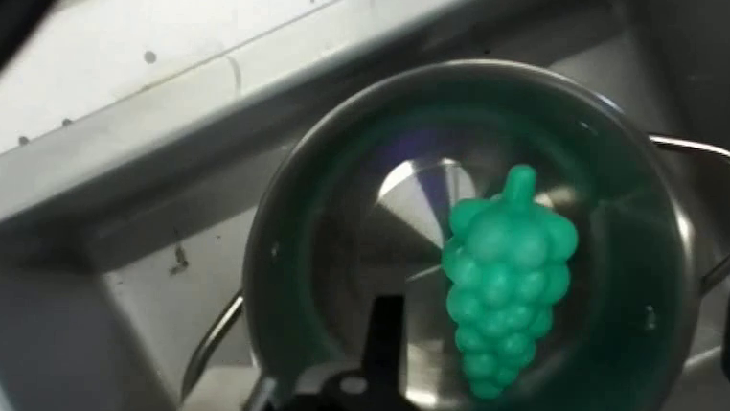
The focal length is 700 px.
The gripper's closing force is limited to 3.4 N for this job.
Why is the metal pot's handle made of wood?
The pot's handles are not wood; they look like shiny metal loops.
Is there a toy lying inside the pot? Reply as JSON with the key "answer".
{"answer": "yes"}
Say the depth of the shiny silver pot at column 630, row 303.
19.5 centimetres
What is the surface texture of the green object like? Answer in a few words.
Bumpy, with rounded bulges
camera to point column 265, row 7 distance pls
18.5 centimetres
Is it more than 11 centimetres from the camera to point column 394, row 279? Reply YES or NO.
YES
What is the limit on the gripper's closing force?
The gripper's closing force is limited to 3.4 N.
